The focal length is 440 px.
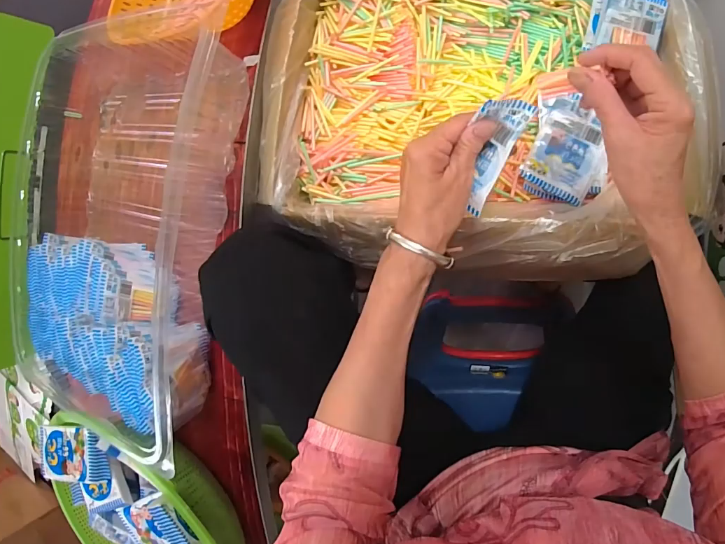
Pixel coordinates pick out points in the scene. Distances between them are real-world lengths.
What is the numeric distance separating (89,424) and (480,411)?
499 mm

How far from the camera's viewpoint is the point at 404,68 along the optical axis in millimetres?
436

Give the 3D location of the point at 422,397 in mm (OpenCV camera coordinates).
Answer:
(63, 138, 462)

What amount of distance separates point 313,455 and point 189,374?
19.3 cm

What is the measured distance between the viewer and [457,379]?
561 millimetres

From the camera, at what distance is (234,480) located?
515 mm

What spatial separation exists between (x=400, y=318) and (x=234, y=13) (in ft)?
1.185

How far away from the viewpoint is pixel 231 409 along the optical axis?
19.71 inches

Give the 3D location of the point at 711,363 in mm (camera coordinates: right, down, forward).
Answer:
(259, 73, 245)

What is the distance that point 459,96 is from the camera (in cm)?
43.1

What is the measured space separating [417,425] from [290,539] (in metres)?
0.203

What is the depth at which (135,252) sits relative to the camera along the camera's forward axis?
0.492 meters

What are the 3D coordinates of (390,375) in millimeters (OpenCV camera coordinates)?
(20, 82, 338)

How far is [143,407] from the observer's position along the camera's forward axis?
404 millimetres

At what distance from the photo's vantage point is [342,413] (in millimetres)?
334

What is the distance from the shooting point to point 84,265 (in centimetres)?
44.8

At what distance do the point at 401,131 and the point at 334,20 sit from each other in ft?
0.496
